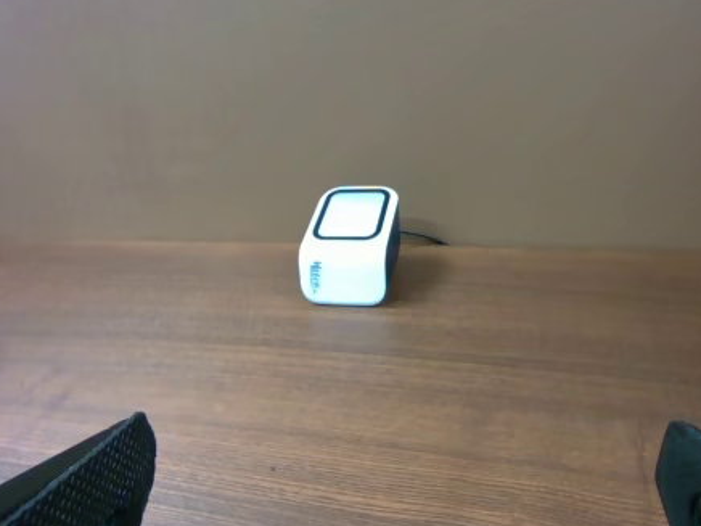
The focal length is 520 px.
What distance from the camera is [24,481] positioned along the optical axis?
2.88 inches

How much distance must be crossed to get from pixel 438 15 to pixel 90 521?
554mm

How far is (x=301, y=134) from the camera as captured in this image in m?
0.638

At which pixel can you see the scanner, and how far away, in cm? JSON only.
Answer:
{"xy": [351, 248], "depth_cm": 51.5}

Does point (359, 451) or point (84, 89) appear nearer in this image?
point (359, 451)

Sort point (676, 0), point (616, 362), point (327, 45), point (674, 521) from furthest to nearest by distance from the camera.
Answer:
point (327, 45)
point (676, 0)
point (616, 362)
point (674, 521)

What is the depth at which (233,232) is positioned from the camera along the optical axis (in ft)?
2.403

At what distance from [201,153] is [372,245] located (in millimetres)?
304

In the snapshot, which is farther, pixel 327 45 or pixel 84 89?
pixel 84 89

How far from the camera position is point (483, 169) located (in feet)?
1.934

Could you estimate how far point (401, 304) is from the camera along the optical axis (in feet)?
1.706

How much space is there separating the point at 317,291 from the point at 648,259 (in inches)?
14.19

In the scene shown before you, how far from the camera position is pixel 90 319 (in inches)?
22.65

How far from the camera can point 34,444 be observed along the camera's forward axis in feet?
1.328

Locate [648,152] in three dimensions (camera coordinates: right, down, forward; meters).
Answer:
(0.320, -0.119, 0.526)

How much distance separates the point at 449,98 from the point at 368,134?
0.103 metres

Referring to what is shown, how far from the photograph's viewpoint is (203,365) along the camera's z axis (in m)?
0.468

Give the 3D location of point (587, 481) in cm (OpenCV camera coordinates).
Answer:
(14.3, 13.2, 30.2)
